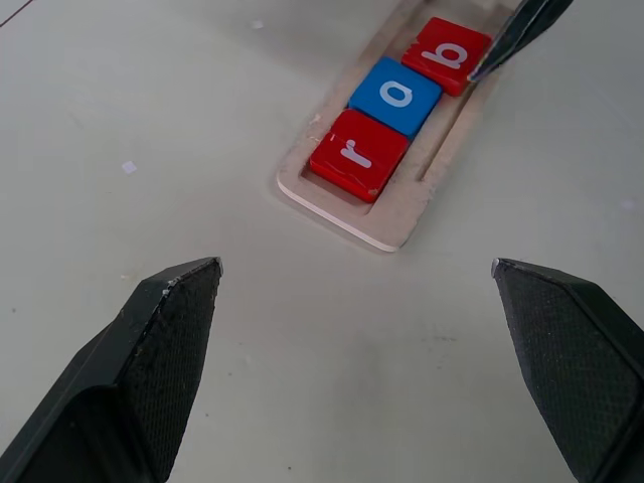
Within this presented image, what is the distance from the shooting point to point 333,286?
151 millimetres

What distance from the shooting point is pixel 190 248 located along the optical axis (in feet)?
0.50

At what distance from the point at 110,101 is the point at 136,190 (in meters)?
0.05

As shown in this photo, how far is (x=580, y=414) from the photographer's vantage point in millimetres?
69

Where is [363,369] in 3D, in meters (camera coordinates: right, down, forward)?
(0.015, 0.045, 0.140)

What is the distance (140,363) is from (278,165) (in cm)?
11.9

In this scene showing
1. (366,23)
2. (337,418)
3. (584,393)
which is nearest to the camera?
(584,393)

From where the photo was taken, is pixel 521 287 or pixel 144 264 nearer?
pixel 521 287

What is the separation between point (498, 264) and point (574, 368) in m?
0.03

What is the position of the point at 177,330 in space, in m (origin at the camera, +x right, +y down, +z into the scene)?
(-0.027, 0.016, 0.074)

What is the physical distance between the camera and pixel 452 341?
0.14 metres

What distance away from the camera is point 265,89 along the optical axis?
0.592 ft

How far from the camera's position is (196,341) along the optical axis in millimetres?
84

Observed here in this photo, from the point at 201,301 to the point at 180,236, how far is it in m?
0.07

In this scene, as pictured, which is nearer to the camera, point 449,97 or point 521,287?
point 521,287

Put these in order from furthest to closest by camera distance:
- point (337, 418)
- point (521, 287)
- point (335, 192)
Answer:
point (335, 192), point (337, 418), point (521, 287)

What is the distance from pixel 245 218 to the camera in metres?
0.16

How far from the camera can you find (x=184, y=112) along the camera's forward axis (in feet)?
0.57

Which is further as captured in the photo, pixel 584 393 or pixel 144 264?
pixel 144 264

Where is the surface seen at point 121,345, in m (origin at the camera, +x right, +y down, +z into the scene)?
(-0.031, 0.016, 0.062)

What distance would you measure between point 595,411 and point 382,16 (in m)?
0.20

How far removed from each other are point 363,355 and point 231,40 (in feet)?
0.51

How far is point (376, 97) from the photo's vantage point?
17.0 centimetres
